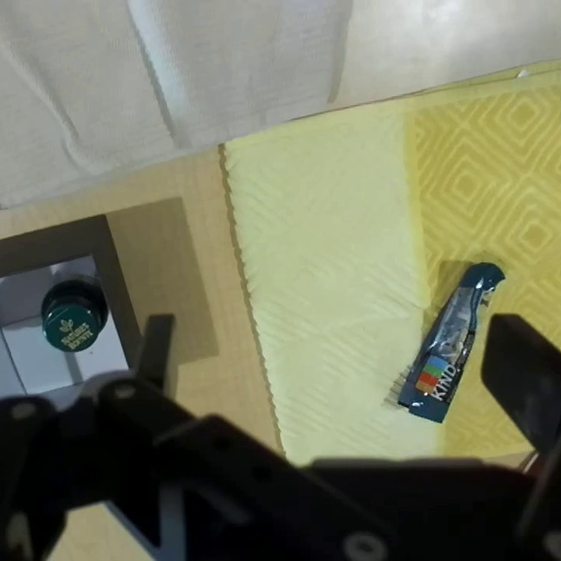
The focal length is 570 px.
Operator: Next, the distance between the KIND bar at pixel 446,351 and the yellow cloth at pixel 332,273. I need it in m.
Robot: It comes to 0.137 metres.
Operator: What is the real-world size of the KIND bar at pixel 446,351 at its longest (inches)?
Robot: I make the KIND bar at pixel 446,351 about 6.3 inches.
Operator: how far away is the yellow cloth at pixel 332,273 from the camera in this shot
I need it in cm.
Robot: Depth: 53.0 centimetres.
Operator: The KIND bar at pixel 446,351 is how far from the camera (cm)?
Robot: Around 54.9 centimetres.
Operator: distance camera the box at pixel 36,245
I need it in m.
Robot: Roughly 0.449 metres from the viewpoint.
